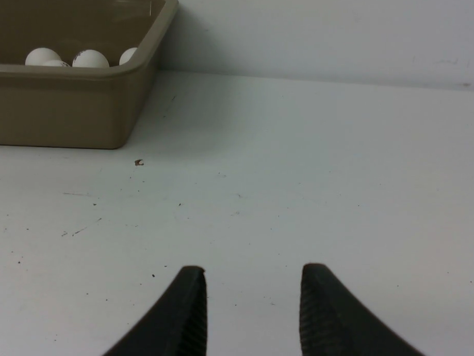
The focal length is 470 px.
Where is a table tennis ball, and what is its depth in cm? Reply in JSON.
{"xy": [91, 59], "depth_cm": 51.8}
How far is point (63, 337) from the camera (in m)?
0.276
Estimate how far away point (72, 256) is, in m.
0.329
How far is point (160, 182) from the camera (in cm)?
40.0
